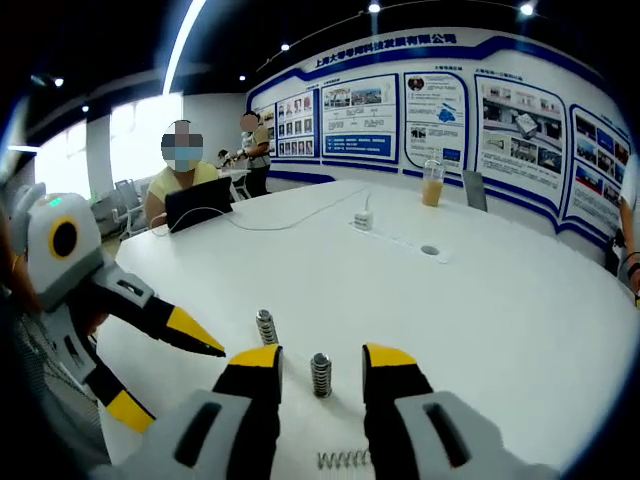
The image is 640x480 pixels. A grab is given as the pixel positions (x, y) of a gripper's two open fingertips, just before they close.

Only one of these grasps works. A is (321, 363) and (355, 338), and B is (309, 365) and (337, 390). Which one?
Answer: B

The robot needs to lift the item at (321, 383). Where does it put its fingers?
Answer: [[298, 379], [345, 378]]

